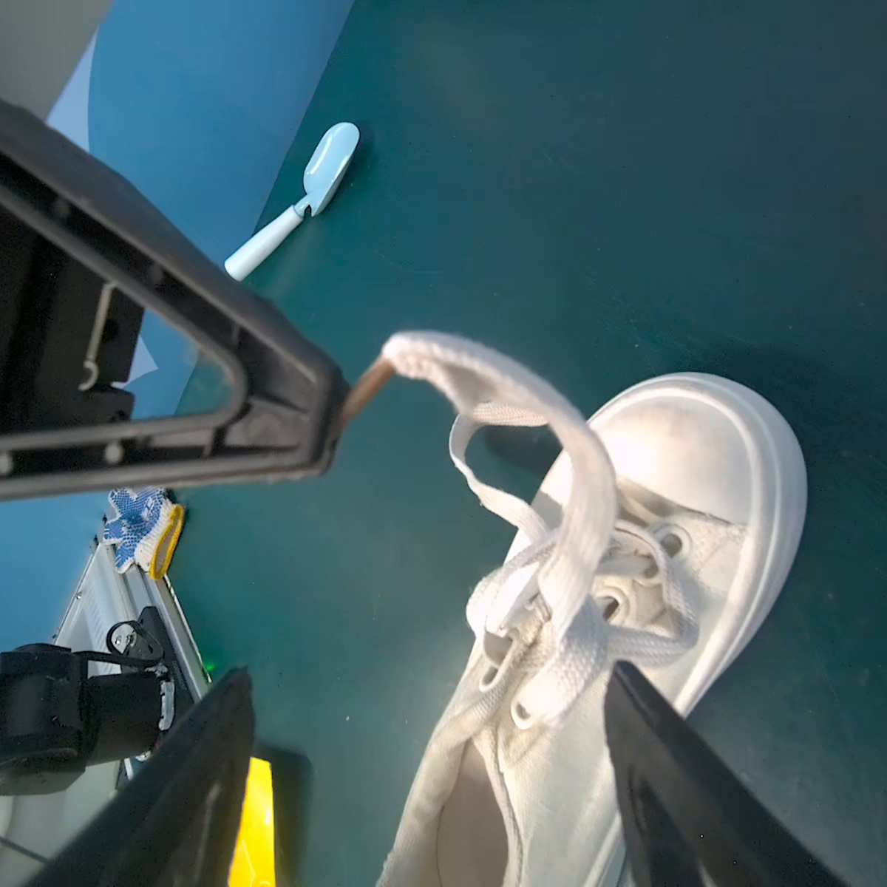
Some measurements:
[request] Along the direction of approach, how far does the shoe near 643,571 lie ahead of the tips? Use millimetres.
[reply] 74 mm in the pointing direction.
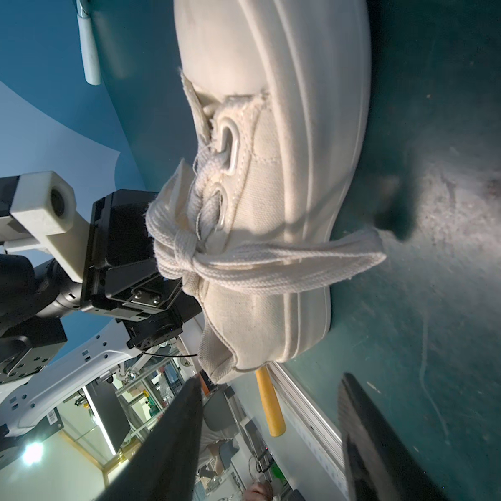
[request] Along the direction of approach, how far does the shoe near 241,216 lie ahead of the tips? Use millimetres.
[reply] 56 mm in the pointing direction.
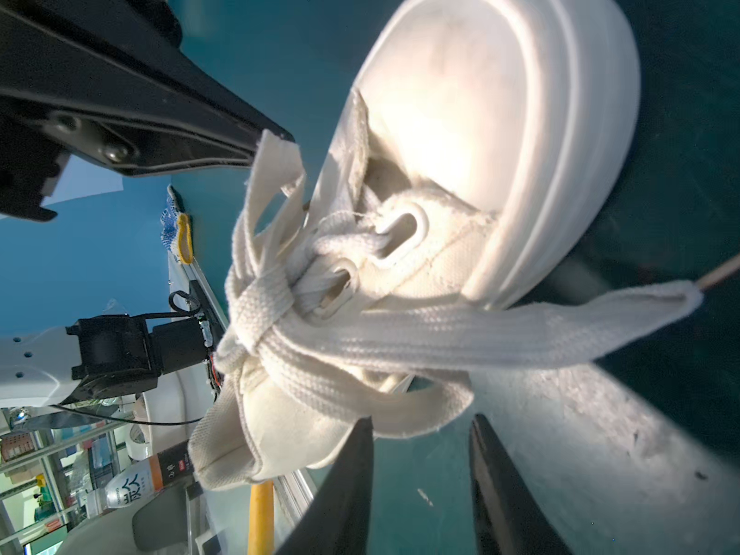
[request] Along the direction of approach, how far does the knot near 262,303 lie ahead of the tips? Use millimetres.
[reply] 18 mm in the pointing direction.
